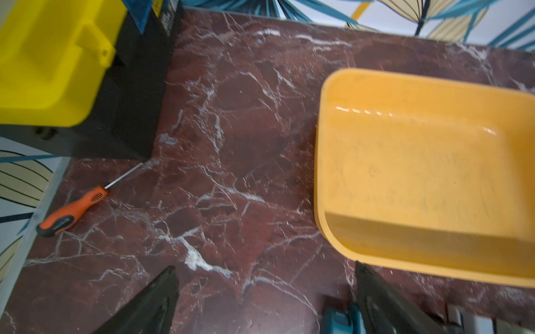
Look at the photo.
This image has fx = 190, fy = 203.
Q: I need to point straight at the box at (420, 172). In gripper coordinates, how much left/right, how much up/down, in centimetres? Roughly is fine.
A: right by 25 centimeters / down by 6 centimeters
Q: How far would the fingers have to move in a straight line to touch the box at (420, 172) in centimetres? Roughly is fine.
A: ~33 centimeters
